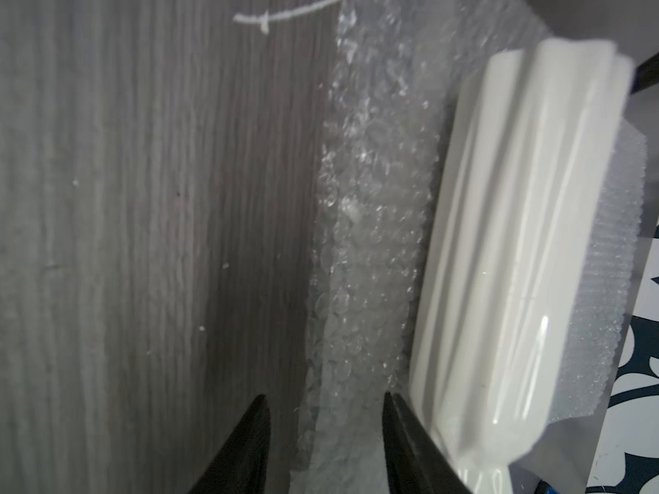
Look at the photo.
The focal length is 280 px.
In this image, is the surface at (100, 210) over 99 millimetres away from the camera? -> no
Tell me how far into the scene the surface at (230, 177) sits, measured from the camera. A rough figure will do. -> ~91 millimetres
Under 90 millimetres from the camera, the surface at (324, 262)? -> no
